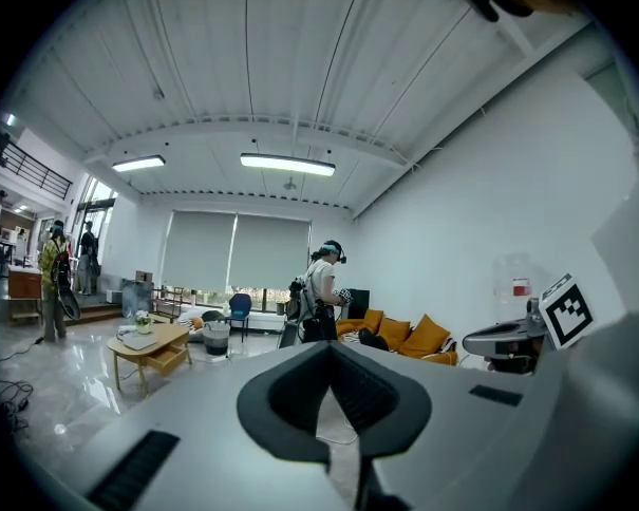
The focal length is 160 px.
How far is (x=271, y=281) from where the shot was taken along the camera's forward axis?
3.26 meters

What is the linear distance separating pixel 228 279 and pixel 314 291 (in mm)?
2596

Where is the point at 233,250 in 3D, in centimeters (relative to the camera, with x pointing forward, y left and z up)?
(320.2, 182.5, 11.0)

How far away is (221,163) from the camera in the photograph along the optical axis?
2.14m

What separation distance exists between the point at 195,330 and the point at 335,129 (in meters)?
3.39

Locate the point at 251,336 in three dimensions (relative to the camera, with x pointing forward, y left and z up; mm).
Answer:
(2683, 1282, -1507)

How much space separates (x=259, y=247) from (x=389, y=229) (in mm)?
2569

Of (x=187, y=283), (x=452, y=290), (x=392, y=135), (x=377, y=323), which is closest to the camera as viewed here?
(x=452, y=290)

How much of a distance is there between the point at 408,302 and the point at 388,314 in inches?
18.71

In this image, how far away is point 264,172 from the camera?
244.4 centimetres

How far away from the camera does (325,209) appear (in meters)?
3.46

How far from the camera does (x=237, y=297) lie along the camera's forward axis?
2761mm

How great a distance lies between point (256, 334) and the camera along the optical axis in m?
2.81

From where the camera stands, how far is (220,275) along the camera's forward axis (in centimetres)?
307.8

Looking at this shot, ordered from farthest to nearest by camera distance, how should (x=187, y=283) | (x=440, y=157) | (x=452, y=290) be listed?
1. (x=187, y=283)
2. (x=440, y=157)
3. (x=452, y=290)

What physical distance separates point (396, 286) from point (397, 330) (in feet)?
2.08

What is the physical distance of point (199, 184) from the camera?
2679 mm

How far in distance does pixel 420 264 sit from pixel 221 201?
149.25 inches

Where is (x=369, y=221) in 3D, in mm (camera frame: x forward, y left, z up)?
(3039, -977, 686)

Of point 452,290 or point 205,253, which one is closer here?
point 452,290

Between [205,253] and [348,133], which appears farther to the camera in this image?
[205,253]

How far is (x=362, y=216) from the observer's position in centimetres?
334.4

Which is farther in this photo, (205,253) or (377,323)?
(205,253)
